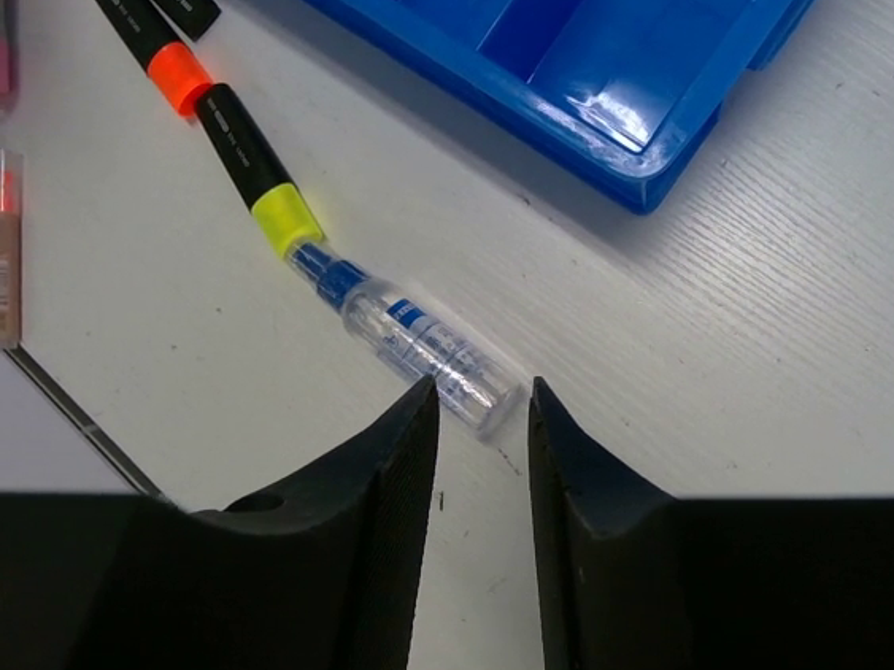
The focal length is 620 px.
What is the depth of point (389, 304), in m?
0.29
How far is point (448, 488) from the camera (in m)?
0.30
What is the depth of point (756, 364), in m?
0.27
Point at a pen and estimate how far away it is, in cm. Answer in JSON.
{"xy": [164, 57], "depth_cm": 33.3}
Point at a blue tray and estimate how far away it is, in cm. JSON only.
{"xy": [605, 43], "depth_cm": 28.6}
